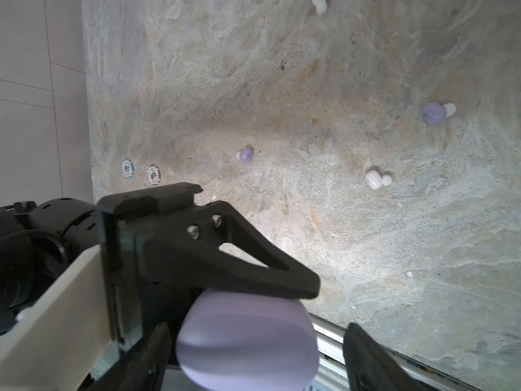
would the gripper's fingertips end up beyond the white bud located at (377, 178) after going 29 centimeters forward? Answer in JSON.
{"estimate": true}
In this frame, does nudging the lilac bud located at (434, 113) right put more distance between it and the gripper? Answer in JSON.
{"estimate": true}
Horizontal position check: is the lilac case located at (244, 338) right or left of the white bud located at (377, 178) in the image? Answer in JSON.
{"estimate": "left"}
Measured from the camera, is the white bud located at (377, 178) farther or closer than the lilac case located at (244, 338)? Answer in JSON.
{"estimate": "farther"}
